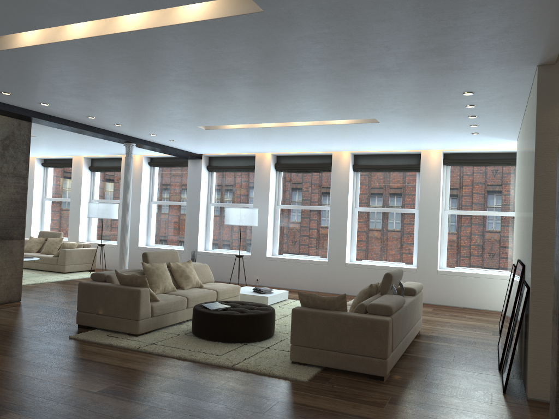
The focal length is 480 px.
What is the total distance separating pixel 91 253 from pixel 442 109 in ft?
30.6

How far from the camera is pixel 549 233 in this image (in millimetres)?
4286

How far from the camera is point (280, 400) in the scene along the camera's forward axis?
13.2 ft

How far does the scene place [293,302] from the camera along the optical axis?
8.80 m

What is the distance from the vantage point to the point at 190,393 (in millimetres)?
4074

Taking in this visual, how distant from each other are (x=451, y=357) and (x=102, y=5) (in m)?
5.03

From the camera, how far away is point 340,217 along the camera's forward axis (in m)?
10.2

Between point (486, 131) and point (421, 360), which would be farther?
point (486, 131)

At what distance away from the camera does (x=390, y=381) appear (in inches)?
182

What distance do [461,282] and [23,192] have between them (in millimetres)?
7889

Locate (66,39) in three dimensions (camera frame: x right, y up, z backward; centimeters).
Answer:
(-190, 151, -431)

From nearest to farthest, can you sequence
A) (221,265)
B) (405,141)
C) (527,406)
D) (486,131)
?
(527,406) < (486,131) < (405,141) < (221,265)

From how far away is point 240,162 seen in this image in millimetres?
11588

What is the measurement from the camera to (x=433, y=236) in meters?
9.46

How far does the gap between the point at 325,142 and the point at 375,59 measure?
184 inches

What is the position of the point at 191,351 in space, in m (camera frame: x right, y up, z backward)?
(-0.96, -1.55, -5.29)

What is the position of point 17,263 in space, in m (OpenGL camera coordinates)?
(-4.17, -0.86, -7.71)

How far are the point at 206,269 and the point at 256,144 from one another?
2856mm

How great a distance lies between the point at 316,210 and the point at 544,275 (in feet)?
22.1

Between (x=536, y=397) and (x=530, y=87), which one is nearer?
(x=536, y=397)

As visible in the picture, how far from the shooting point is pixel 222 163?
464 inches

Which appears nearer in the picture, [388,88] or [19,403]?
[19,403]

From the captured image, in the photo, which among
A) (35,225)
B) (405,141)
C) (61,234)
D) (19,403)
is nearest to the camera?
(19,403)
